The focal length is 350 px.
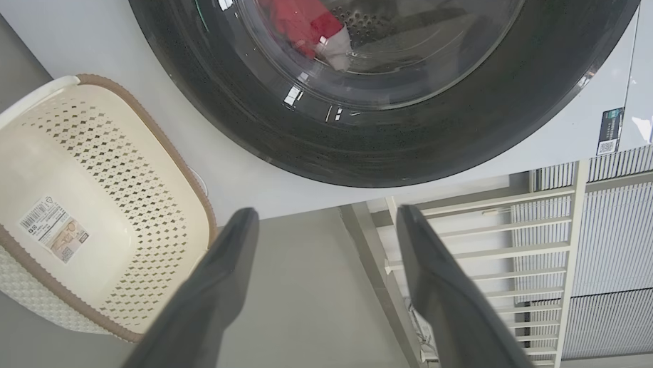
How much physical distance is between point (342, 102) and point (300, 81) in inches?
2.29

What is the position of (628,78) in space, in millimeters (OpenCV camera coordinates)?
(342, -119, 380)

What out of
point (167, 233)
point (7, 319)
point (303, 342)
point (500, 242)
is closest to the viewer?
point (7, 319)

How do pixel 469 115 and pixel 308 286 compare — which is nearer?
pixel 469 115

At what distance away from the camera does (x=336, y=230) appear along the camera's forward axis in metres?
1.62

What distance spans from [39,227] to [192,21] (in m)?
0.33

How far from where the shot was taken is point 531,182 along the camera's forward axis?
1.67 metres

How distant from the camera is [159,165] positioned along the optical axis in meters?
0.50

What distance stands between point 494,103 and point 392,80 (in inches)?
4.88

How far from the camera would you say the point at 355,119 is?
17.04 inches

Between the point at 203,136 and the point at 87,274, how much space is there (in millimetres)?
251

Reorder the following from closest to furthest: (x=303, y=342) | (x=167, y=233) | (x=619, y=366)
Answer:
(x=167, y=233)
(x=303, y=342)
(x=619, y=366)

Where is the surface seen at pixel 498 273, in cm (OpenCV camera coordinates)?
(102.2, 53.1, 203.2)

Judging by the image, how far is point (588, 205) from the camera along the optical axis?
5.789 ft

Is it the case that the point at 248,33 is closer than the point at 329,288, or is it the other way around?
the point at 248,33

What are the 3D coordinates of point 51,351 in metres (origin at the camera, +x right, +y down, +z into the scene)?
(-0.341, 0.209, 0.419)

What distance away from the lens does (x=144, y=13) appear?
35.9 centimetres

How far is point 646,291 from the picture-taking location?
2.12m

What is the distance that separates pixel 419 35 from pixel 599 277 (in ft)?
7.93

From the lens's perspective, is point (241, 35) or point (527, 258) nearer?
point (241, 35)

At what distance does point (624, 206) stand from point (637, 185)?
0.14 metres

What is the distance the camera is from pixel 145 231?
1.833ft

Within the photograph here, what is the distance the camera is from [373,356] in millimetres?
1753
